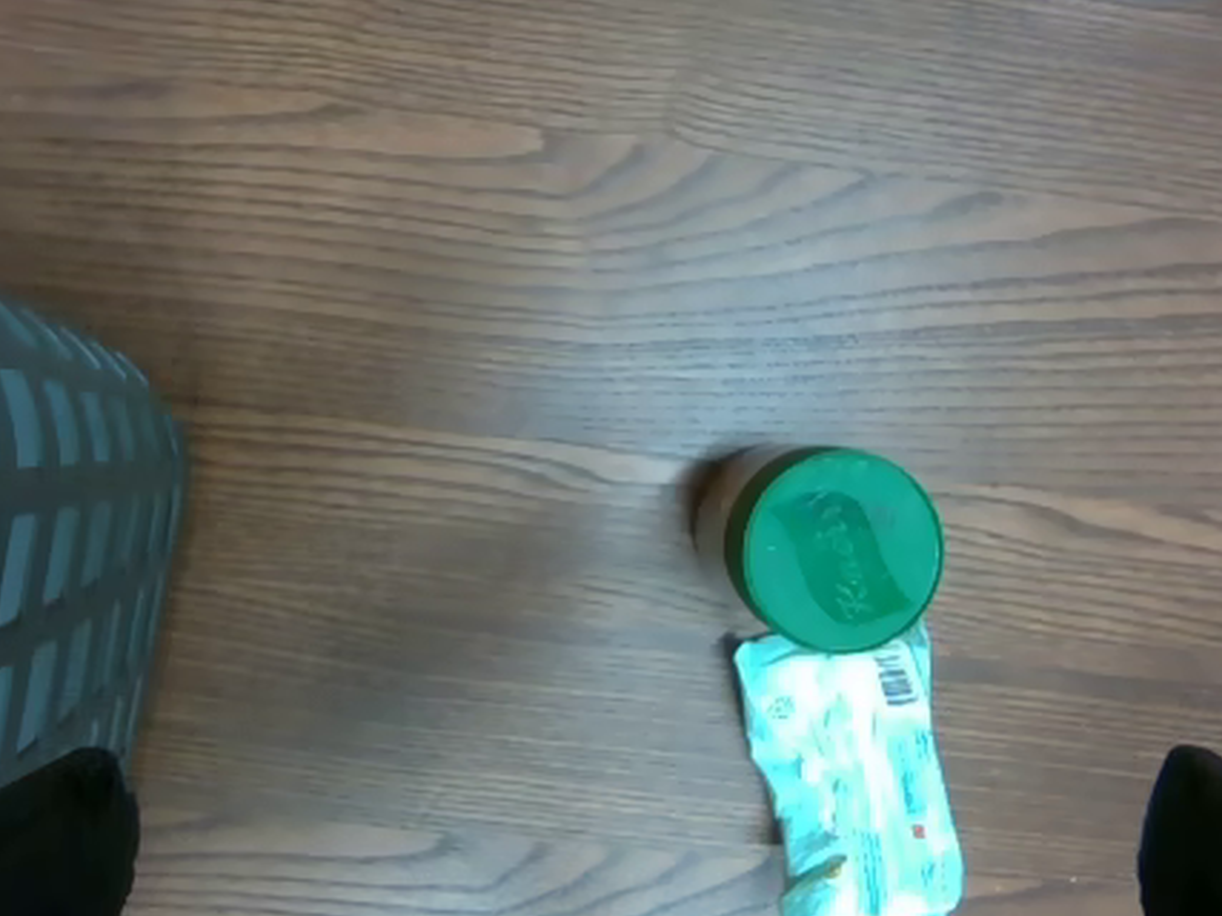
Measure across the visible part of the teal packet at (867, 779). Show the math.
Actual size ≈ 6.5 cm
Edges: (771, 795), (941, 768)
Size in the image = √((941 - 771)² + (795 - 768)²) = 172 px
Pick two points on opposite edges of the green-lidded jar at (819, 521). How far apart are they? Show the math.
Actual size ≈ 6.3 cm
Edges: (819, 447), (819, 648)
Size in the image = 648 - 447 = 201 px
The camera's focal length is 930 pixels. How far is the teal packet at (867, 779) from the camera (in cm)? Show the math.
Distance = focal length × actual size / size in the image = 930 × 6.5 / 172 = 35.1 cm
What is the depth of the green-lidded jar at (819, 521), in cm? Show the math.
Distance = focal length × actual size / size in the image = 930 × 6.3 / 201 = 29.1 cm
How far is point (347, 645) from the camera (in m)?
0.37
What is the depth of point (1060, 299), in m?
0.38
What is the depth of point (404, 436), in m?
0.37
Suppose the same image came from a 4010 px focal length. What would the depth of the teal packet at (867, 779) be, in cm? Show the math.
Distance = focal length × actual size / size in the image = 4010 × 6.5 / 172 = 151.5 cm
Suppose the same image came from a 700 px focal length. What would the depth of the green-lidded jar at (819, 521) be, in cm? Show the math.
Distance = focal length × actual size / size in the image = 700 × 6.3 / 201 = 21.9 cm
